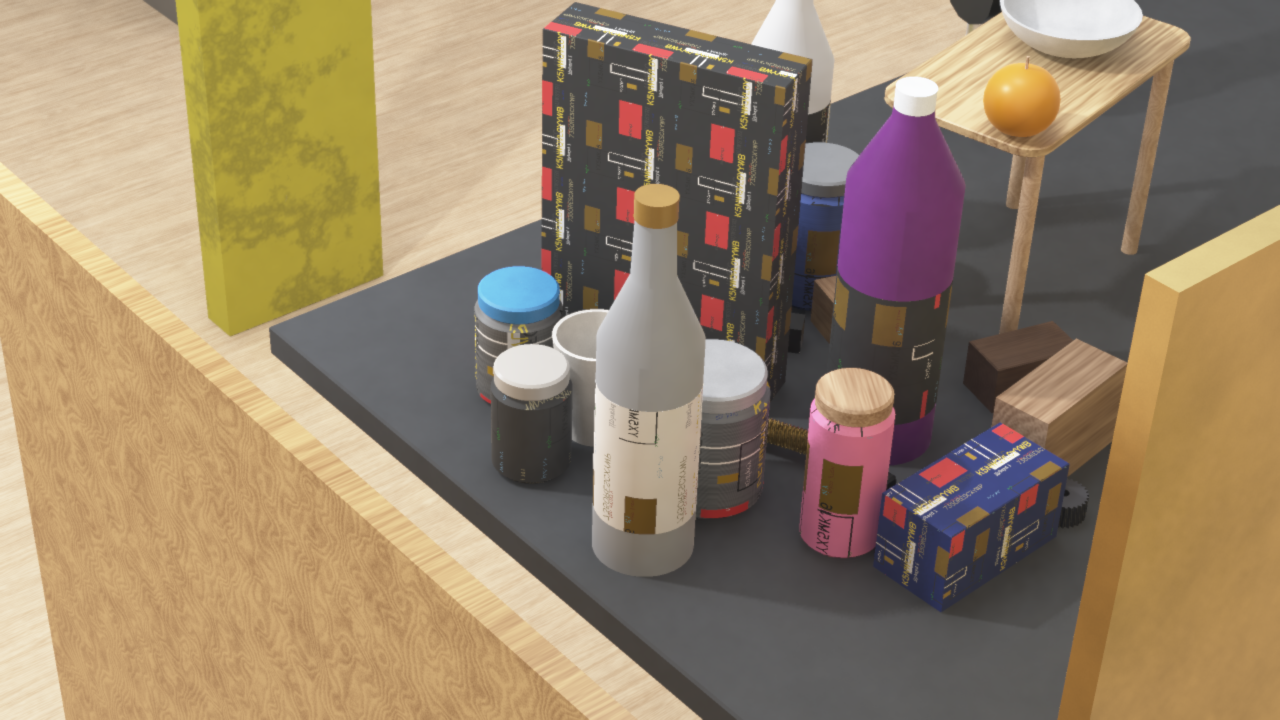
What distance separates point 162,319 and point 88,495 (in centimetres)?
26.7

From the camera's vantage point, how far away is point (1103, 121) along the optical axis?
216.3 centimetres

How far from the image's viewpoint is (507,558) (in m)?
2.723

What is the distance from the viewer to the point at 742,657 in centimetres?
150.6

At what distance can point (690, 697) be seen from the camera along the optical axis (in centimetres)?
149.6

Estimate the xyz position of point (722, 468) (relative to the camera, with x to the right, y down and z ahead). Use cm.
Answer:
(6.1, 8.0, 159.5)

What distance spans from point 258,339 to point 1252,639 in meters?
2.067

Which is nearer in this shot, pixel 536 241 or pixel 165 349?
pixel 165 349

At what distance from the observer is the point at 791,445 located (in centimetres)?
167.8

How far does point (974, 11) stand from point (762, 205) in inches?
21.42

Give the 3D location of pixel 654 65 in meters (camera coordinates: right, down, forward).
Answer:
(0.011, -0.220, 1.606)

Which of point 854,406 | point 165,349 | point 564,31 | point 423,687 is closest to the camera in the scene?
point 423,687

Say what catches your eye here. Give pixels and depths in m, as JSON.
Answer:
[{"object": "bottle", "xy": [900, 262], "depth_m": 1.581}, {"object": "box", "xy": [689, 141], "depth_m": 1.627}]

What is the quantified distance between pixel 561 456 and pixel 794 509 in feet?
0.599

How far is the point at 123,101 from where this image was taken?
3667 millimetres

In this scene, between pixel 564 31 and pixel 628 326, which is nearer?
pixel 628 326

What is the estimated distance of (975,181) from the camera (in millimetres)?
2057

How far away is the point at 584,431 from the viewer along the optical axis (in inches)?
66.53
